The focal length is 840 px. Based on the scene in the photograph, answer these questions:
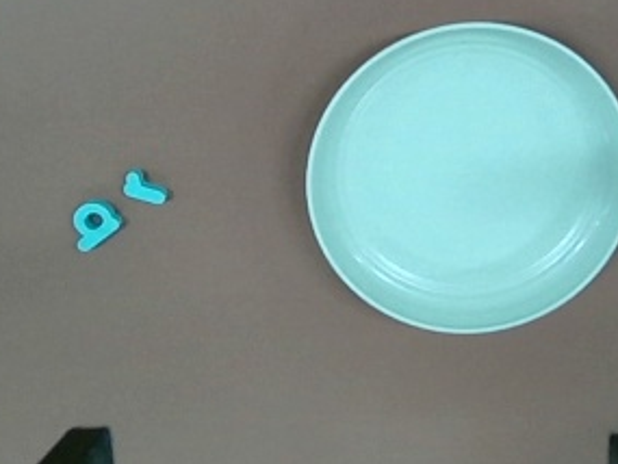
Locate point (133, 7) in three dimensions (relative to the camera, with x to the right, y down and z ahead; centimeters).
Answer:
(-10.1, -13.1, 49.3)

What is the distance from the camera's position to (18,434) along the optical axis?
0.617 meters

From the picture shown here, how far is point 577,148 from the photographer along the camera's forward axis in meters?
0.500

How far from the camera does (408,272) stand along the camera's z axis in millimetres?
541

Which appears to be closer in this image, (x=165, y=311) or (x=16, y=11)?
(x=16, y=11)

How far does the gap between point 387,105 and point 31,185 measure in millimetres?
225

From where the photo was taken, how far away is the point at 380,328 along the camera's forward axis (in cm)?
56.7

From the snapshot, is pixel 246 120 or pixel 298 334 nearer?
pixel 246 120

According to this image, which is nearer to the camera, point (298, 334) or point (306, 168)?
point (306, 168)

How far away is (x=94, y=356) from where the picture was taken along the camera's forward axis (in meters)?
0.588

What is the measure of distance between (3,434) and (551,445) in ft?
1.240

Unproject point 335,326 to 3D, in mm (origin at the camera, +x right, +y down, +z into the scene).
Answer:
(19, 61, 568)

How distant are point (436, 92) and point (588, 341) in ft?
0.671

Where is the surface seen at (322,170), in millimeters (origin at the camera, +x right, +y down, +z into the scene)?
(8, -37, 503)

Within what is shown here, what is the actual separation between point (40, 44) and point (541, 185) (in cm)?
31.2

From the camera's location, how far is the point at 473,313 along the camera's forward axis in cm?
54.0

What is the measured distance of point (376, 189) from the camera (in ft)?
1.717

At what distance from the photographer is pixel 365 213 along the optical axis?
52.8cm

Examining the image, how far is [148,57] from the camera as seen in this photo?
504 mm

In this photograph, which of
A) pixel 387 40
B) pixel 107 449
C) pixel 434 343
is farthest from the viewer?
pixel 434 343

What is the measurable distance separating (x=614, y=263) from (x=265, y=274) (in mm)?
228

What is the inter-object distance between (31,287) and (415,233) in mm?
249

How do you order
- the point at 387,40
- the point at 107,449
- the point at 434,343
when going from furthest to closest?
the point at 434,343
the point at 387,40
the point at 107,449
